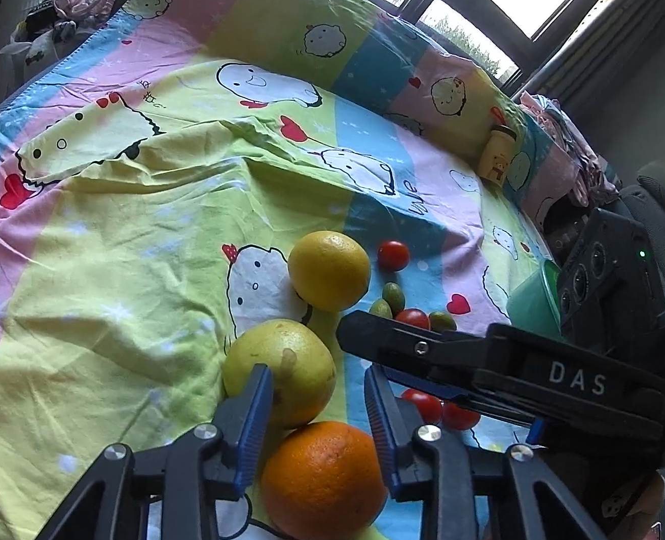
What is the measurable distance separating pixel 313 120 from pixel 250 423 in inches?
15.10

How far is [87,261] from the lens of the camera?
0.153 m

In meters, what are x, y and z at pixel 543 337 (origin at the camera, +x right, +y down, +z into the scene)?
(0.058, 0.017, 0.070)

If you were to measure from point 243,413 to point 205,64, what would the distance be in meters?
0.449

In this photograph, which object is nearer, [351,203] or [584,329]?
[584,329]

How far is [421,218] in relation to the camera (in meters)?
0.307

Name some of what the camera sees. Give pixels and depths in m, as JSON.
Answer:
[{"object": "cartoon-print striped bedsheet", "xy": [110, 278], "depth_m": 0.153}]

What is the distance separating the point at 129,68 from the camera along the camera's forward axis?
0.878 ft

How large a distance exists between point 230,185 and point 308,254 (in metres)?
0.078

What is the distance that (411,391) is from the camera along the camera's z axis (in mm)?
191

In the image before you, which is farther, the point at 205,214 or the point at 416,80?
the point at 416,80

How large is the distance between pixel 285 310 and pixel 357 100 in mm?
492

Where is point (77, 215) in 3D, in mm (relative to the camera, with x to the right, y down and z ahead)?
(-179, -43, 162)

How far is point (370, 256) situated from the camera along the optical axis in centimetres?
27.9

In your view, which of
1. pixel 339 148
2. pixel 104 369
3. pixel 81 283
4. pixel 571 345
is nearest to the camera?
pixel 571 345

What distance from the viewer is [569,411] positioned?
60 mm

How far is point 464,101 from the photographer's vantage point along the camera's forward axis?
55.6 cm

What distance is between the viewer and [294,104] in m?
0.360
